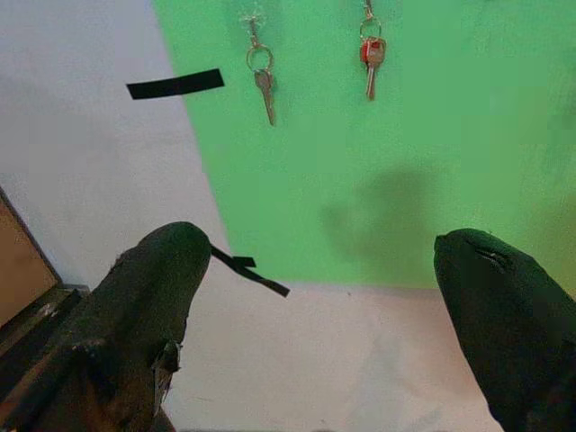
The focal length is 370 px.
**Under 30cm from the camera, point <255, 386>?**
no

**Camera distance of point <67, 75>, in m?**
~0.381m

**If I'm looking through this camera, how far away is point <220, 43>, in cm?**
~32.0cm

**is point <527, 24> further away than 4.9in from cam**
yes

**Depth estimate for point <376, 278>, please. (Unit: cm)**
~41.7cm

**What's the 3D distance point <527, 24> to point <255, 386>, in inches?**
~23.8in

